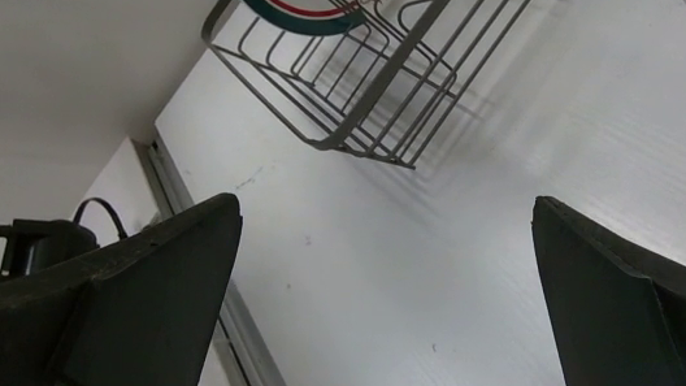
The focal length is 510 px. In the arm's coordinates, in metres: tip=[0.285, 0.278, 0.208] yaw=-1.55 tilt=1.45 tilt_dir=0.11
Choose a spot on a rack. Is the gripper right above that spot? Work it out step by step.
Rack: at (370, 91)
Spot straight below the gripper: (590, 323)
Offset right in the picture ≈ -0.070 m
Offset up in the picture ≈ 0.117 m
Picture right, in the arm's axes = (cos(yaw), sin(yaw)) = (cos(-1.55), sin(-1.55)) = (0.021, -1.000)
Picture up, in the arm's axes = (-sin(yaw), cos(yaw)) = (1.000, 0.021)
Move = offset right × picture right + offset up × picture up = -0.070 × (0.021, -1.000) + 0.117 × (1.000, 0.021) = (0.116, 0.072) m
Goal = tip + move = (0.285, 0.278) + (0.116, 0.072) = (0.401, 0.350) m
Distance to move = √(0.116² + 0.072²) = 0.137 m
Lined up (within 0.02 m)? 0.137 ≥ 0.02, so no
